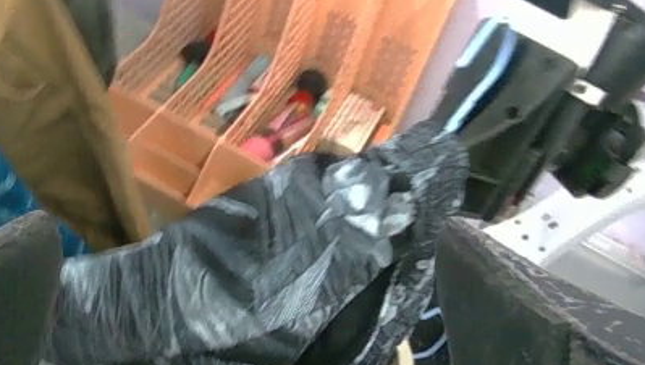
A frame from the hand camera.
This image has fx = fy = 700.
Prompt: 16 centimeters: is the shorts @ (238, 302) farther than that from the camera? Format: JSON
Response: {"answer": true}

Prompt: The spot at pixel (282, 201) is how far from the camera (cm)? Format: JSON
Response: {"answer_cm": 28.7}

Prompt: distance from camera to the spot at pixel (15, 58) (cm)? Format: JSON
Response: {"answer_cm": 44.5}

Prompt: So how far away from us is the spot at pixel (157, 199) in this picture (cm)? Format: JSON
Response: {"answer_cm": 78.3}

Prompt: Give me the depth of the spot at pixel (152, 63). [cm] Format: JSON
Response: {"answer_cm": 89.7}

